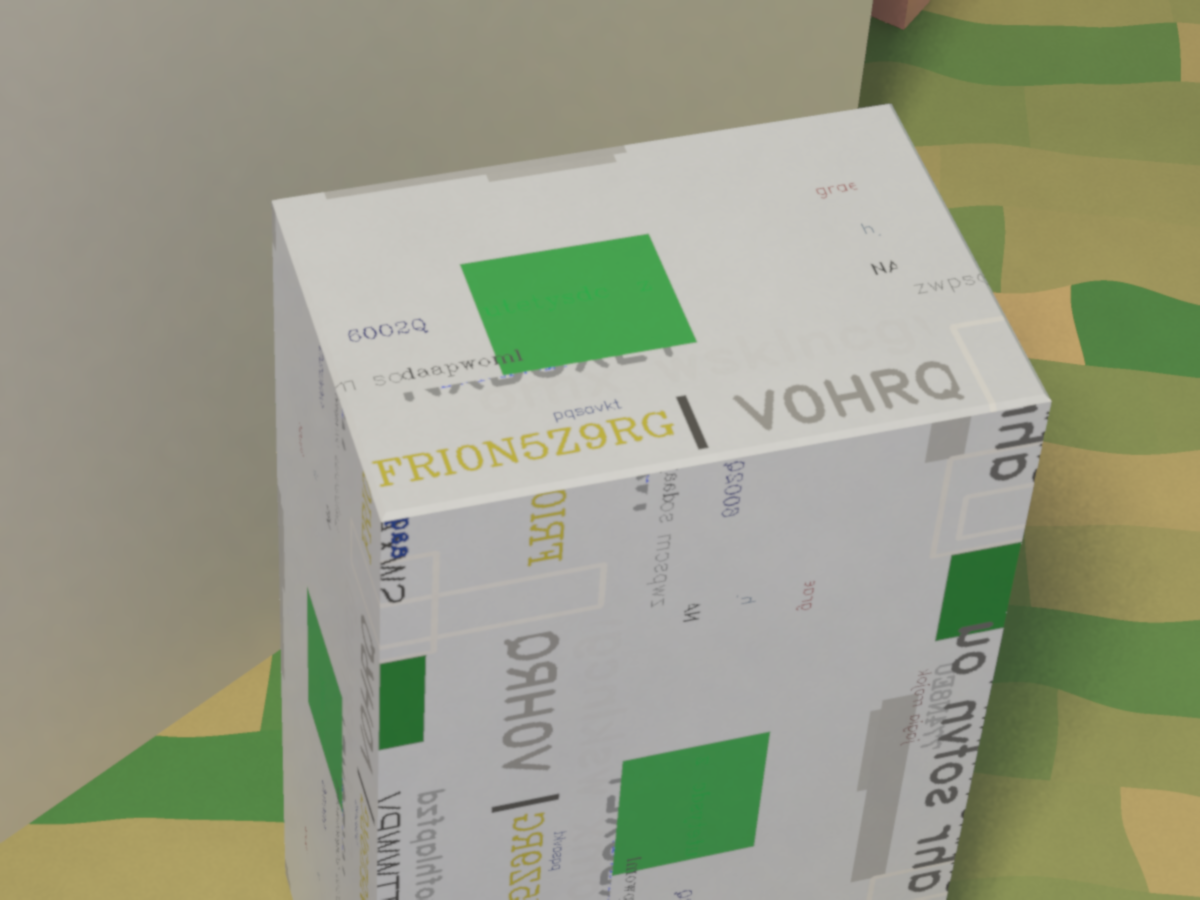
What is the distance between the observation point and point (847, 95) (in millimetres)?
670

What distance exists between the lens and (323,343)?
0.458 metres

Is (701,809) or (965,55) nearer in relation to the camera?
(701,809)

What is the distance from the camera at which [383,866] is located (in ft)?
1.606

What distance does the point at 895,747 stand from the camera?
50.5cm

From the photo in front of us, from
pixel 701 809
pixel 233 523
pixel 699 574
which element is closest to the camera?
pixel 699 574

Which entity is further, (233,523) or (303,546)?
(233,523)

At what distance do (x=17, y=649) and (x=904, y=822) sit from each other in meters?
0.151

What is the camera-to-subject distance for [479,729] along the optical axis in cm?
47.3

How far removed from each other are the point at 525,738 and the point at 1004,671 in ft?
0.577

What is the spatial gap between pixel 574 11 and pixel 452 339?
0.137 m

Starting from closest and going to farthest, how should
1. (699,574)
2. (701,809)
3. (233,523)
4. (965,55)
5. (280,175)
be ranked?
(699,574)
(701,809)
(280,175)
(233,523)
(965,55)

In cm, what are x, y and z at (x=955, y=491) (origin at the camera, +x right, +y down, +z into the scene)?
(4.9, 0.6, 46.6)

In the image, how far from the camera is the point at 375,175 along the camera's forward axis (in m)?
0.564

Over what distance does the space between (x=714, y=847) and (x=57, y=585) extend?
124 millimetres

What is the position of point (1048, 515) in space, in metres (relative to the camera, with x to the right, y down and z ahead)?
(0.087, 0.013, 0.660)

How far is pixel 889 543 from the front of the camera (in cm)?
47.0

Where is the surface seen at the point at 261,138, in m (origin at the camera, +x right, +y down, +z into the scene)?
(-0.053, -0.049, 0.536)

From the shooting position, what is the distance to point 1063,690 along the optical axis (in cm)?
62.9

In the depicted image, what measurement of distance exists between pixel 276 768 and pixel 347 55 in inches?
5.41

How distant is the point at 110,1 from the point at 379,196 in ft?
0.165

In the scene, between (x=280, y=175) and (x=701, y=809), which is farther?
(x=280, y=175)

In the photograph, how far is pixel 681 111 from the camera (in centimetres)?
62.6
